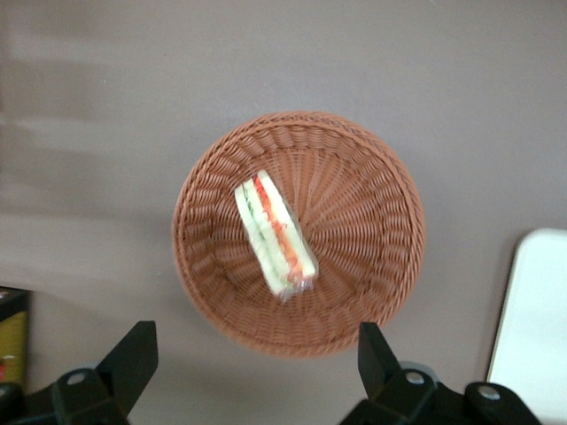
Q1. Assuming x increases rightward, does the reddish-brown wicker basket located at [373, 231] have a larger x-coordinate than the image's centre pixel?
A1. yes

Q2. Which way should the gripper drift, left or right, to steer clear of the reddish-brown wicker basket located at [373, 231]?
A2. left

